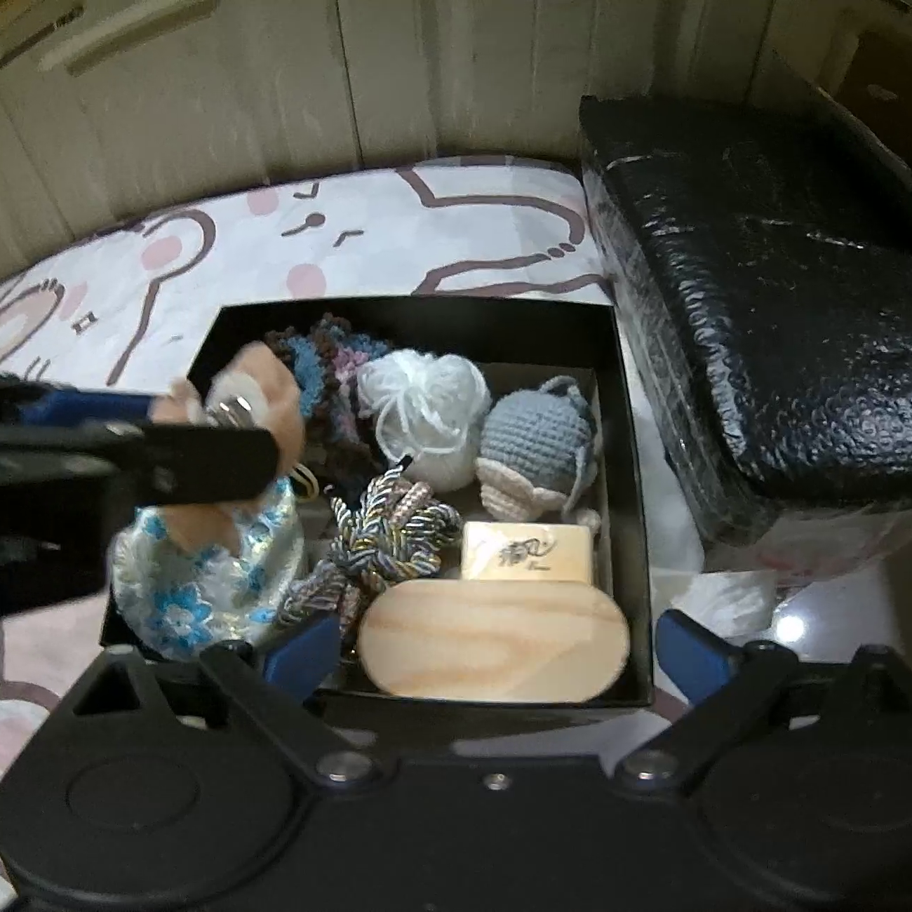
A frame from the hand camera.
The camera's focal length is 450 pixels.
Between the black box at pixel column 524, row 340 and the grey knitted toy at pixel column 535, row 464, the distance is 72 millimetres.
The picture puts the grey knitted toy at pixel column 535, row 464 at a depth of 196 millimetres.
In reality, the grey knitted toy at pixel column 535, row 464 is 53 millimetres wide.
